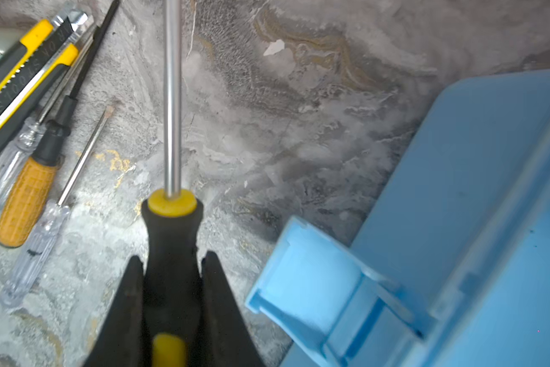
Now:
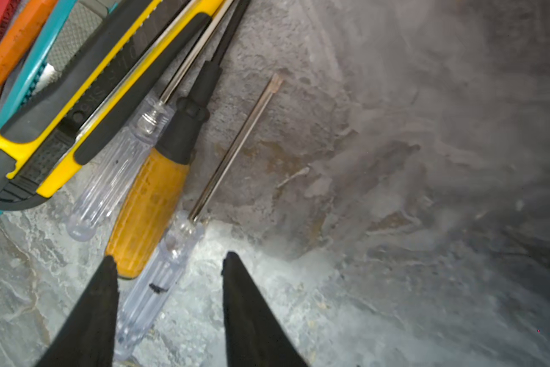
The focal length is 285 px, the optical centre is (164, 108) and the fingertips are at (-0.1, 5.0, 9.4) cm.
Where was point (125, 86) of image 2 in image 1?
[9, 113]
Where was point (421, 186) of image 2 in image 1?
[197, 175]
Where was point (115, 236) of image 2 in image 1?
[1, 218]
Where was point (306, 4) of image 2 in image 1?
[131, 59]
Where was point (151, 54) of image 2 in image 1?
[28, 91]
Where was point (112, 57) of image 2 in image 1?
out of view
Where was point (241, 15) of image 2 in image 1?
[89, 65]
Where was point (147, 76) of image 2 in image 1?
[26, 106]
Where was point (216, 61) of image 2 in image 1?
[73, 95]
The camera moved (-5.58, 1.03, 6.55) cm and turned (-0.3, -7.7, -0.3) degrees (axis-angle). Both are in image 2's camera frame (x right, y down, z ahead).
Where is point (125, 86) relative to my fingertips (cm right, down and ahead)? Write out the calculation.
Match in image 1: (9, 113)
Lens distortion: small
Without the rotation = (9, 113) rotated by (0.3, 7.7, 0.3) degrees = (56, 111)
Parallax in x = 56 - 125 = -69 px
Pixels from centre = 56 - 164 = -108 px
Depth = (focal length × move right - pixels from centre × move ahead) / parallax = (285 × (-5.58) - (-108) × 6.55) / (-69) = (-1590.3 - (-707.4)) / (-69) = -882.9 / (-69) = 12.8 cm
Right of the camera = (x - centre x) × depth / focal length = (125 - 164) × 12.8 / 285 = -1.8 cm
Down from the camera = (y - centre y) × depth / focal length = (86 - 108) × 12.8 / 285 = -1.0 cm
From the fingertips = (right, down, depth) - fingertips = (-1.8, -1.0, 12.8) - (-0.1, 5.0, 9.4) = (-1.7, -6.0, 3.4) cm
Is that point where the fingertips would close? no
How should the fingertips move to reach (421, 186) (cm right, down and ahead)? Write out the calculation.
Match in image 1: (197, 175)
Lens distortion: small
Without the rotation = (197, 175) rotated by (0.3, 7.7, 0.3) degrees = (236, 175)
Parallax in x = 236 - 421 = -185 px
Pixels from centre = 236 - 164 = 72 px
Depth = (focal length × move right - pixels from centre × move ahead) / parallax = (285 × (-5.58) - 72 × 6.55) / (-185) = (-1590.3 - 471.6) / (-185) = -2061.9 / (-185) = 11.1 cm
Right of the camera ≈ 10.1 cm
Down from the camera ≈ 2.9 cm
From the fingertips = (right, down, depth) - fingertips = (10.1, 2.9, 11.1) - (-0.1, 5.0, 9.4) = (10.2, -2.1, 1.7) cm
Is that point where the fingertips would close? no
